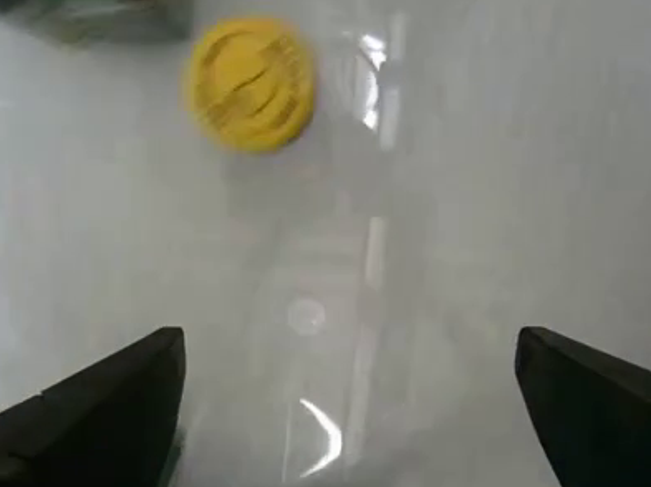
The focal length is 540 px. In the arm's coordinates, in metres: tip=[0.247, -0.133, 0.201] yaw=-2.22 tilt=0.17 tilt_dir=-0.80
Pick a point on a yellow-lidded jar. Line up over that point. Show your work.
Yellow-lidded jar: pixel (252, 81)
Going straight down, the gripper lands at: (314, 226)
Error right in the picture ~ -0.026 m
Error up in the picture ~ 0.064 m
Picture right, in the arm's axes = (cos(yaw), sin(yaw)) = (cos(-2.22), sin(-2.22)) = (-0.605, -0.797)
Picture up, in the arm's axes = (-sin(yaw), cos(yaw)) = (0.797, -0.605)
Move = error right * picture right + error up * picture up = -0.026 * (-0.605, -0.797) + 0.064 * (0.797, -0.605) = (0.067, -0.018) m
Goal = tip + move = (0.247, -0.133) + (0.067, -0.018) = (0.314, -0.151) m
Length of the move = sqrt(0.067**2 + (-0.018)**2) = 0.069 m
Lined up to begin with (within 0.02 m)? 0.069 >= 0.02, so no
